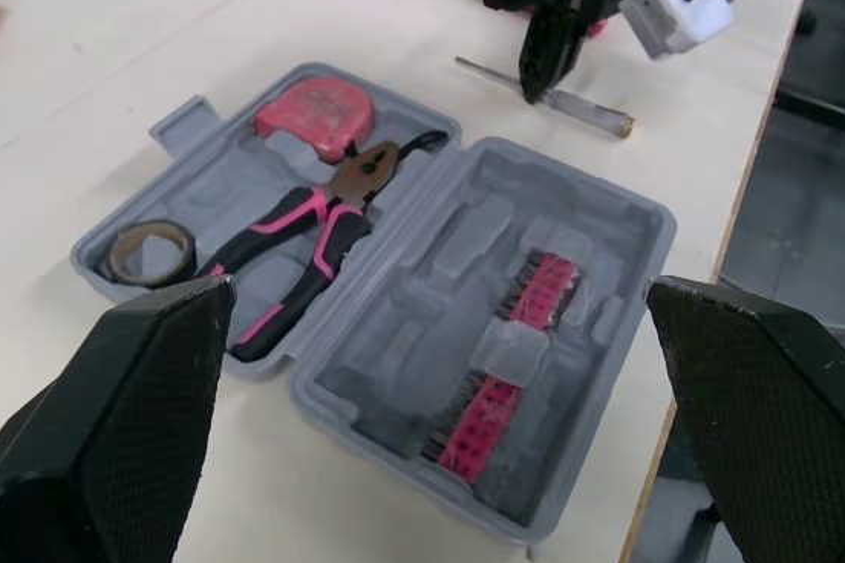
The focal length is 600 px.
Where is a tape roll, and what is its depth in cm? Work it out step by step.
Pixel: (130, 239)
Endpoints: (107, 254), (195, 254)
Apparent size = 195 - 107 = 88 px
True size ≈ 4.4 cm
Distance from the camera = focal length × true size / apparent size = 600 × 4.4 / 88 = 30.0 cm
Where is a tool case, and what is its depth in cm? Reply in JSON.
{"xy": [389, 343], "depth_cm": 27.8}
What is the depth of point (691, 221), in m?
0.35
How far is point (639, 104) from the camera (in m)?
0.42
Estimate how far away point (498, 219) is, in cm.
32.3
